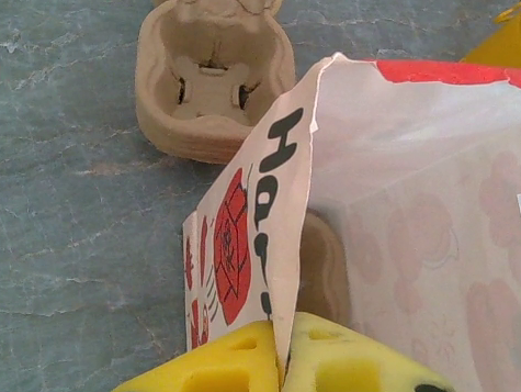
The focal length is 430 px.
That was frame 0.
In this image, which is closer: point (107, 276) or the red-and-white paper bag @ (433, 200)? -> the red-and-white paper bag @ (433, 200)
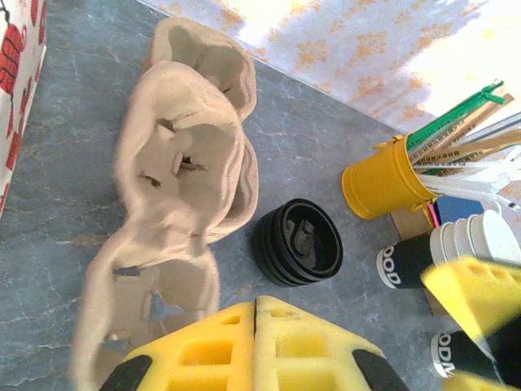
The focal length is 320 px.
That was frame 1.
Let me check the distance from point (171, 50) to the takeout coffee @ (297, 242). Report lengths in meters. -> about 0.232 m
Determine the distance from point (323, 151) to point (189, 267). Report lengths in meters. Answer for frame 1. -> about 0.338 m
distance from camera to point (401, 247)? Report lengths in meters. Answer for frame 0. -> about 0.223 m
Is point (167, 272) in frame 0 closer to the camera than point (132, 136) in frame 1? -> no
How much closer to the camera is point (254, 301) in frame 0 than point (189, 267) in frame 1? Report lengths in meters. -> 0.130 m
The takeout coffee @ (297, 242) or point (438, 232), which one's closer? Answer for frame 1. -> the takeout coffee @ (297, 242)
